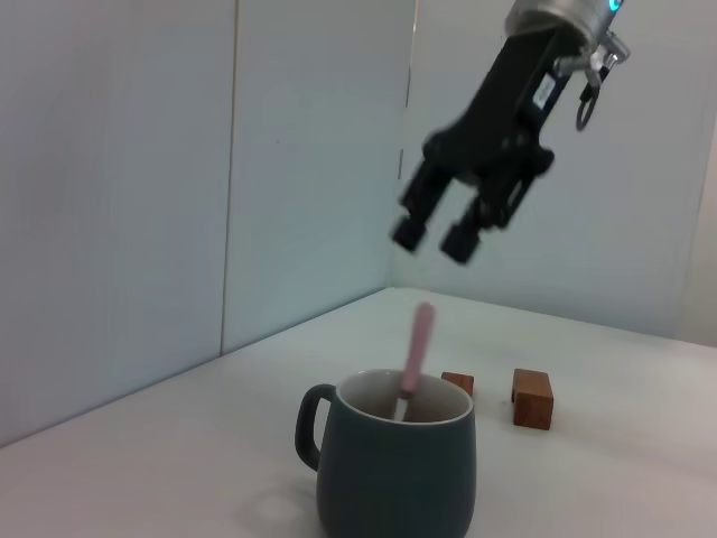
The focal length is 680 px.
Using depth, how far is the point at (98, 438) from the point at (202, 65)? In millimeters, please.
about 311 millimetres
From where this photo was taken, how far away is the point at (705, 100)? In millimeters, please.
about 843 millimetres
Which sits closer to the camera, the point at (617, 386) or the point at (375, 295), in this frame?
the point at (617, 386)
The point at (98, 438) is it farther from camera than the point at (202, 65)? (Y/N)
N
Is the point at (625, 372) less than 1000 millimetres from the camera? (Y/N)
Y
